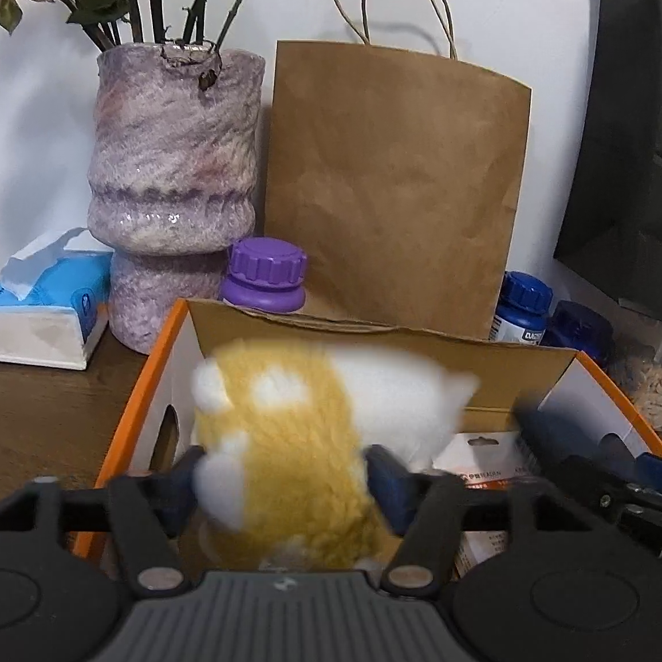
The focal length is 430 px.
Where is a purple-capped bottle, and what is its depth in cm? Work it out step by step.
Location: (266, 269)
Edges: (228, 266), (302, 281)
Size in the image = √((302 - 228)² + (281 - 266)²) = 76 px
Physical size ≈ 5.2 cm
Distance = focal length · physical size / size in the image = 430 · 5.2 / 76 = 29.4 cm
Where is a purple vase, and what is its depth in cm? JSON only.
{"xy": [174, 156], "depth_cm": 24.4}
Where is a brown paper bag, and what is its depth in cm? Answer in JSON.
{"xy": [393, 194], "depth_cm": 28.8}
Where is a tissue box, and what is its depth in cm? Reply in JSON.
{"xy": [43, 309], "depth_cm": 27.7}
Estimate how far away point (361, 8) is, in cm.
27.3
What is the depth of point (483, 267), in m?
0.30
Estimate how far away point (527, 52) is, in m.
0.27
